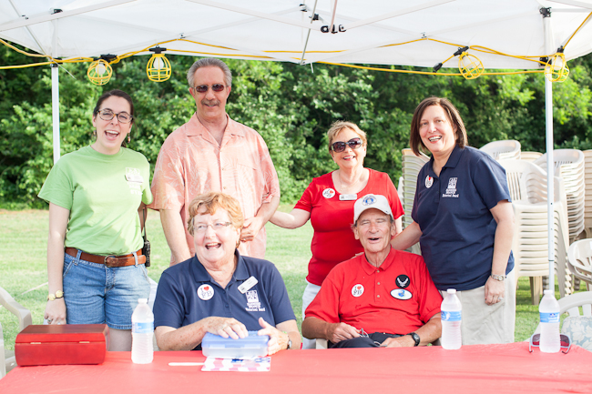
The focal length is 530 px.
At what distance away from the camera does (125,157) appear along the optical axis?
2.80 metres

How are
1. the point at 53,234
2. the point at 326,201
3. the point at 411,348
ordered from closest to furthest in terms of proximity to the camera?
the point at 411,348, the point at 53,234, the point at 326,201

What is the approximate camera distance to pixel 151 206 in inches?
113

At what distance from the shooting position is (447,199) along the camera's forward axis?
2689 millimetres

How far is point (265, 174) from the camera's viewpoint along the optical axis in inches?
124

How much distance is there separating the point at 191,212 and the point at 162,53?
2626mm

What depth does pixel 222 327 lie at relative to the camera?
6.51ft

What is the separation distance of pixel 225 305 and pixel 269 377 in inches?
21.1

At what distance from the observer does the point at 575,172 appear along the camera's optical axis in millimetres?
6207

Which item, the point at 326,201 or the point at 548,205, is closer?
the point at 326,201

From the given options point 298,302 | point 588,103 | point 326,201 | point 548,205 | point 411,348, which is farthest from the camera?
point 588,103

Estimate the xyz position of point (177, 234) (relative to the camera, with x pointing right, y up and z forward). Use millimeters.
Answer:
(-617, -194, 2758)

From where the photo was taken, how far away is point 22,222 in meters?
11.0

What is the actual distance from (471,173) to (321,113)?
1436 cm

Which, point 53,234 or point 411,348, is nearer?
point 411,348

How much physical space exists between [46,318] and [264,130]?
12.6 metres

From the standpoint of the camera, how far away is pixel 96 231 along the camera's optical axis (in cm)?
262

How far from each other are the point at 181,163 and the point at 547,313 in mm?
1885

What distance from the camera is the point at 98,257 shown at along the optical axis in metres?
2.63

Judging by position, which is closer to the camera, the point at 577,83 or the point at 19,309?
the point at 19,309

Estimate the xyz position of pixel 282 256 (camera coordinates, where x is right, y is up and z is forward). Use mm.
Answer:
(-196, -879, 7879)

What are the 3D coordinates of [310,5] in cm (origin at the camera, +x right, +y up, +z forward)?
(10, 141, 389)

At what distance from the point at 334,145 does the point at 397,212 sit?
0.56 m
